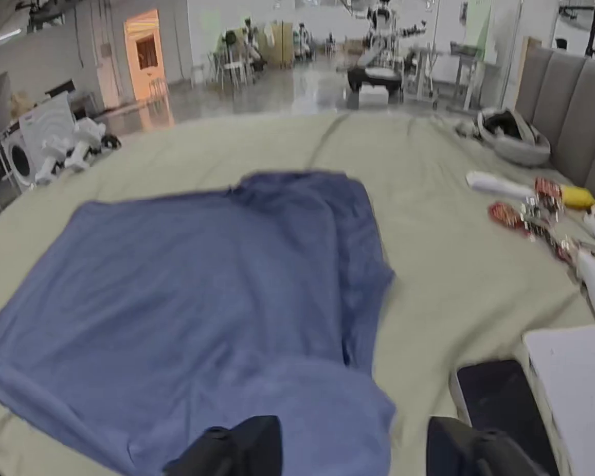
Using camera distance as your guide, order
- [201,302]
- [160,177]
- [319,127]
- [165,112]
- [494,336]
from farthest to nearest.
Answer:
[165,112] → [319,127] → [160,177] → [201,302] → [494,336]

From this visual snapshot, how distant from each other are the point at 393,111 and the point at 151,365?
132.17 inches

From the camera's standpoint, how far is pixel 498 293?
0.29 metres

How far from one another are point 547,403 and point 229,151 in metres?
0.77

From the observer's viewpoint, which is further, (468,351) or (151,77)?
(151,77)

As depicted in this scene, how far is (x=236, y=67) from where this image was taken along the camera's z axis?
5.08 m

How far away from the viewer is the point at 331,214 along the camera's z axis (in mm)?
404

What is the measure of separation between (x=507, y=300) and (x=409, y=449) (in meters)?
0.22

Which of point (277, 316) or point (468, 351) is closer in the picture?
point (468, 351)

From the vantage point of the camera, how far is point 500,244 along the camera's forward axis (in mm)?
360

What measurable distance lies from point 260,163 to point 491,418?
595 mm

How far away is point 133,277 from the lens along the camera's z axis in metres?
0.38

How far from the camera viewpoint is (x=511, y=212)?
0.41 meters

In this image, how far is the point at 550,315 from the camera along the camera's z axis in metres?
0.25

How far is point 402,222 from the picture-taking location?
1.355 feet

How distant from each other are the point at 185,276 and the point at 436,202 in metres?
0.40

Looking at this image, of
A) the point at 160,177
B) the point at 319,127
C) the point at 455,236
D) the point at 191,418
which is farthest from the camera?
the point at 319,127

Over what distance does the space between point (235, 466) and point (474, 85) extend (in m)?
4.34

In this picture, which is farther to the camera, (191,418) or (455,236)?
(455,236)

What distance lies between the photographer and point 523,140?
0.57 meters

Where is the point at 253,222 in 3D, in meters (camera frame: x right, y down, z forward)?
(-0.067, -0.024, 0.444)

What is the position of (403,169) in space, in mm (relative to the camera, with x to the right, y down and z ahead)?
(205, -144, 558)

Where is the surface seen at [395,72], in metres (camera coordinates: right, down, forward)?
(1.193, -2.316, 3.515)
